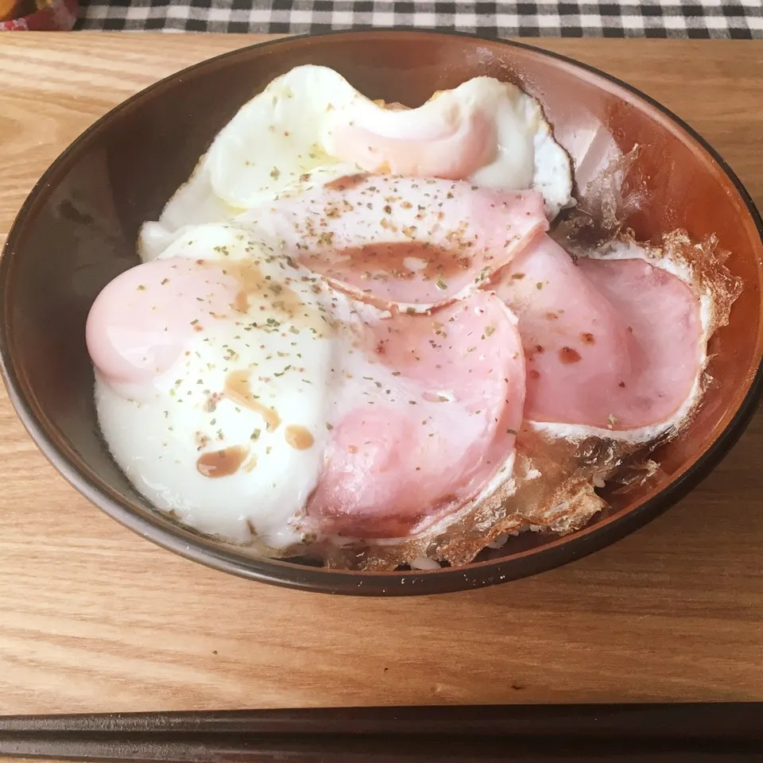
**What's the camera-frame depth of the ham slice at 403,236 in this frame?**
28.7 cm

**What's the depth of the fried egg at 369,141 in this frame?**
29.4 cm

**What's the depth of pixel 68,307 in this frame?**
27.2 cm

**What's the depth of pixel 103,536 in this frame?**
26.2 cm

